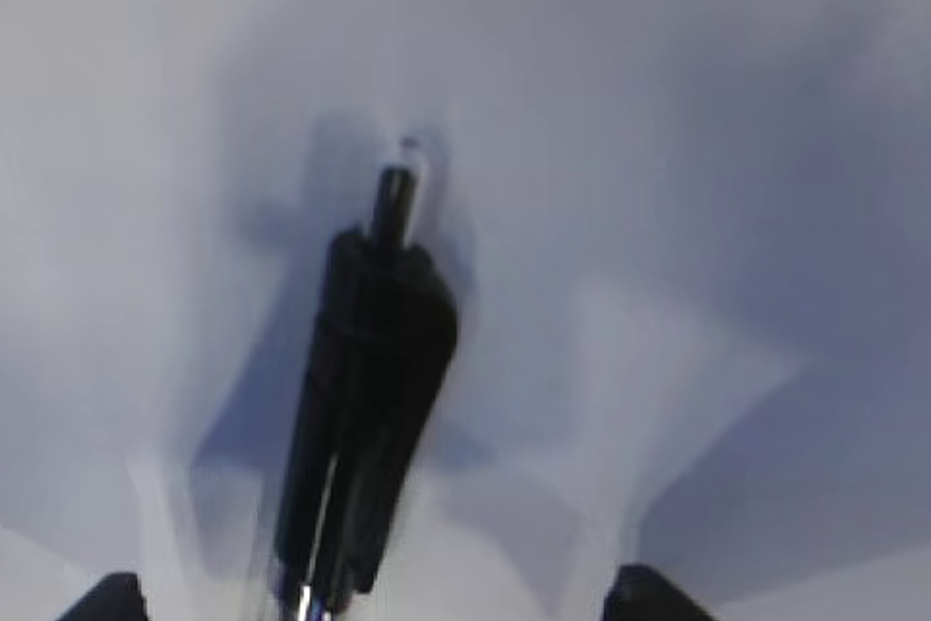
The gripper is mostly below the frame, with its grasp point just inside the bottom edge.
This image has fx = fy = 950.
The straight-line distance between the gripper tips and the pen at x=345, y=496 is 1.5 cm.
